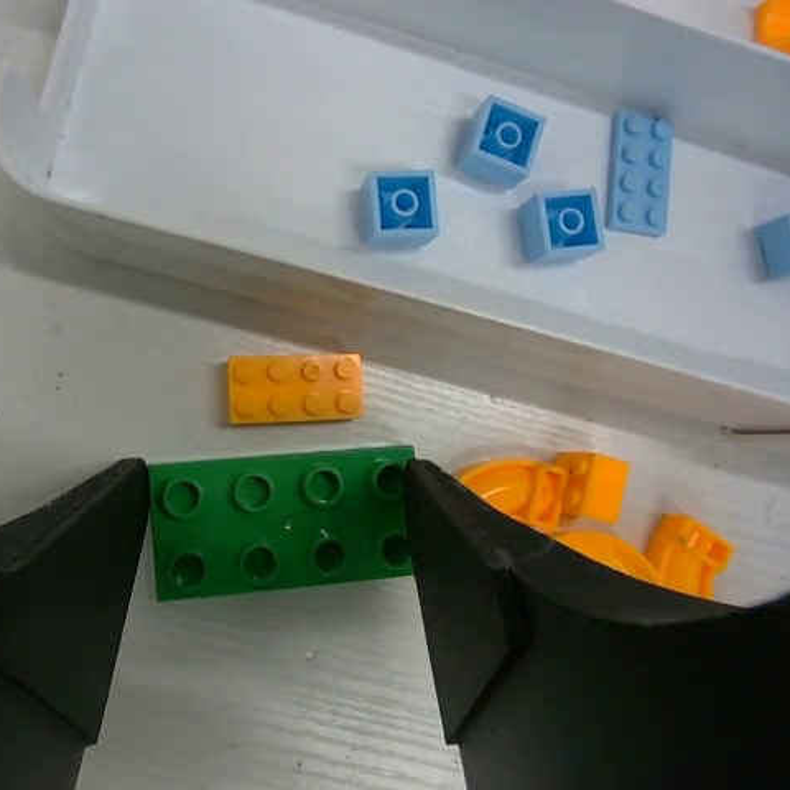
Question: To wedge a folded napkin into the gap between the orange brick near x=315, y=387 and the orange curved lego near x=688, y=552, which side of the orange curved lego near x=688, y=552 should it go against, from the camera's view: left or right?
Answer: left

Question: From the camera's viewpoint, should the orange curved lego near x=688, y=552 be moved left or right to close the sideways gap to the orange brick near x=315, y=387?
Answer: left

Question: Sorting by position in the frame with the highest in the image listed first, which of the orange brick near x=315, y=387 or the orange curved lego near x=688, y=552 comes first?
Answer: the orange brick

